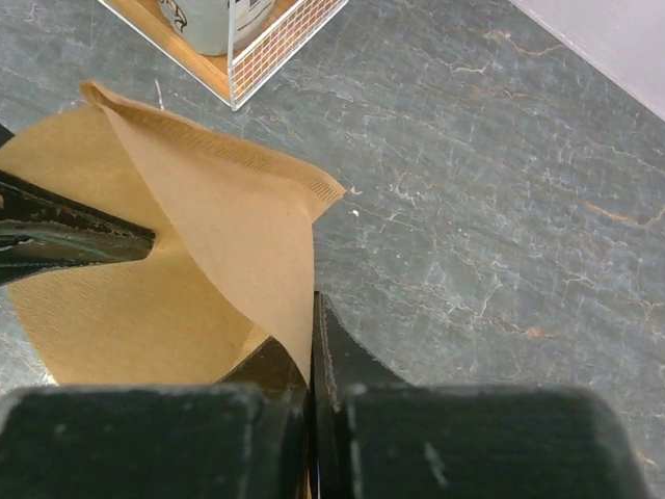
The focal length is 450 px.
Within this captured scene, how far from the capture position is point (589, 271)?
1.682 ft

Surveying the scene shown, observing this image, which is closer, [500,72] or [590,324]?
[590,324]

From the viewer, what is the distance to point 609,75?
56.9 centimetres

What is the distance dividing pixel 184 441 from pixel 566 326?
0.54m

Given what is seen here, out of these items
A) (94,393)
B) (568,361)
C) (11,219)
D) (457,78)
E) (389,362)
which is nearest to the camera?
(94,393)

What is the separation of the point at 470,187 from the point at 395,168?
8.8 cm

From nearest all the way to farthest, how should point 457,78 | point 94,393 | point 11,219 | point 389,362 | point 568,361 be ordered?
point 94,393 → point 11,219 → point 389,362 → point 568,361 → point 457,78

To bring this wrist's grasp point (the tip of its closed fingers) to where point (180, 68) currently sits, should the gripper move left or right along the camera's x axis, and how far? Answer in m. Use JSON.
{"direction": "left", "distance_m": 0.157}

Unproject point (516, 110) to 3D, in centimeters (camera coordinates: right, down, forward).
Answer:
(21.9, -16.5, 53.8)

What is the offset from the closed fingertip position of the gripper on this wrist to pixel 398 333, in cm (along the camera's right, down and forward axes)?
(7.4, 6.8, 31.1)

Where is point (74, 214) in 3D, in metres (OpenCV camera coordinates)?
(-0.063, -0.008, 0.106)

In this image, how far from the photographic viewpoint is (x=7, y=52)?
44.7cm

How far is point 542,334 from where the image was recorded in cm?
48.8

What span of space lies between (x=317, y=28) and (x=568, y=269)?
1.295 feet

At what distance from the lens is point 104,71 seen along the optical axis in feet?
1.51

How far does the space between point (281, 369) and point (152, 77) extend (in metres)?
0.47

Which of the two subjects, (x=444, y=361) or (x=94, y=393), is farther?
(x=444, y=361)

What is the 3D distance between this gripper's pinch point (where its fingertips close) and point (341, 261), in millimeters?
316

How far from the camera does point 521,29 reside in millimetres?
563

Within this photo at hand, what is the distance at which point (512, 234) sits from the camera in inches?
19.89

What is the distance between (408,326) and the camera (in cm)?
46.4

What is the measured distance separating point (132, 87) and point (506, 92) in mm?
426

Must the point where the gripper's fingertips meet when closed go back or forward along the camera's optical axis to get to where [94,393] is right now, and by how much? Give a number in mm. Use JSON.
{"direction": "back", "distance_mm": 116}

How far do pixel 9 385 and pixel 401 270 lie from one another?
0.39 meters

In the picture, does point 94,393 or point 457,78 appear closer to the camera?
point 94,393

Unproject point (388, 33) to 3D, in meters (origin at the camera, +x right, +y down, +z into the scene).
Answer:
(0.065, -0.254, 0.528)

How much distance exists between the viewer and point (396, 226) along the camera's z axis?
483 mm
